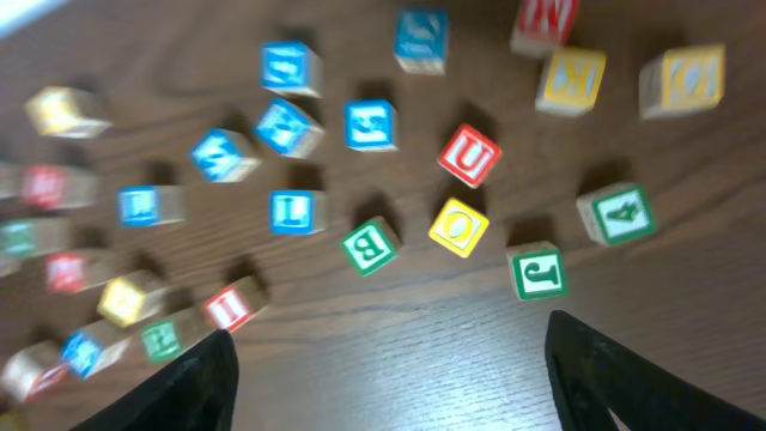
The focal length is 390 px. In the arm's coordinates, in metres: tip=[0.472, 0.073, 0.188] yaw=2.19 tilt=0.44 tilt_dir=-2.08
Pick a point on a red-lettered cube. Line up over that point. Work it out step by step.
Red-lettered cube: pixel (469, 157)
Where the gripper would land: (432, 252)
Error right in the image ≈ 0.025 m
Error up in the image ≈ 0.067 m
Image right, in the arm's axes = (cos(yaw), sin(yaw)) = (cos(2.19), sin(2.19)) = (-0.580, 0.814)
Image up, in the arm's axes = (-sin(yaw), cos(yaw)) = (-0.814, -0.580)
Move = error right × image right + error up × image up = 0.025 × (-0.580, 0.814) + 0.067 × (-0.814, -0.580) = (-0.069, -0.019) m
Target = tip + move = (0.472, 0.073) + (-0.069, -0.019) = (0.403, 0.054) m
Distance to move = √((-0.069)² + (-0.019)²) = 0.072 m
Lined up before moving (within 0.02 m)? 0.072 ≥ 0.02, so no
